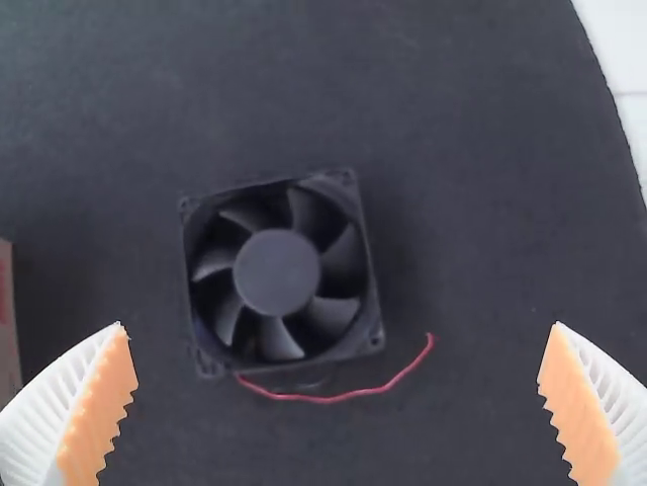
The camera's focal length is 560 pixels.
Tell me how far into the scene the spot at (263,165) sits, measured from the camera.
315 mm
Identify whichever of the spot at (56,387) and the fan lies farther from the camera.
the fan
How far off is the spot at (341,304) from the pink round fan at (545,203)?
I can't see the pink round fan here.
